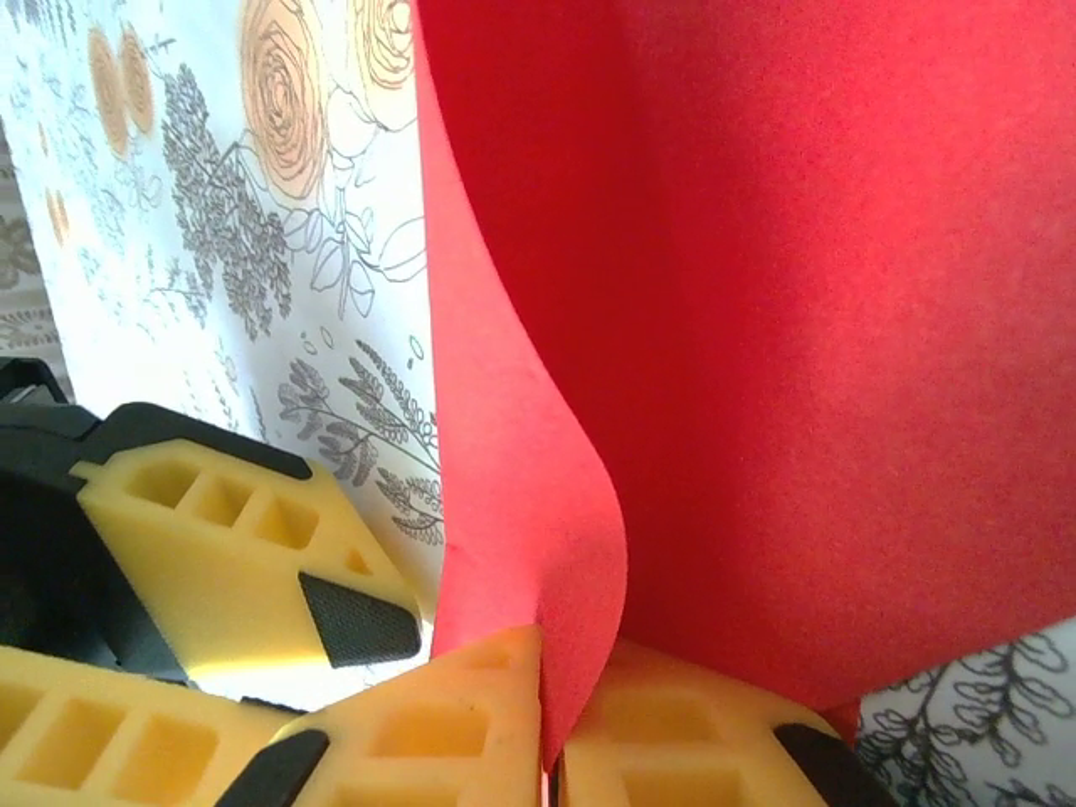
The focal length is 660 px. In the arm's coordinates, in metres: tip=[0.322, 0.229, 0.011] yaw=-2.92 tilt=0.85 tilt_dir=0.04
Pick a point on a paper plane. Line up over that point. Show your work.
Paper plane: at (807, 337)
Going straight down, the gripper lands at: (565, 644)
Gap right in the image ≈ 0.033 m
Gap up in the image ≈ 0.050 m
Image right, in the arm's axes = (cos(yaw), sin(yaw)) = (cos(-2.92), sin(-2.92)) = (-0.976, -0.220)
Image up, in the arm's axes = (-sin(yaw), cos(yaw)) = (0.220, -0.976)
Move = gap right × image right + gap up × image up = 0.033 × (-0.976, -0.220) + 0.050 × (0.220, -0.976) = (-0.021, -0.056) m
New position = tip + move = (0.322, 0.229) + (-0.021, -0.056) = (0.301, 0.173) m
Distance to move = √((-0.021)² + (-0.056)²) = 0.060 m
Lined up before the move (within 0.02 m)? 0.060 ≥ 0.02, so no
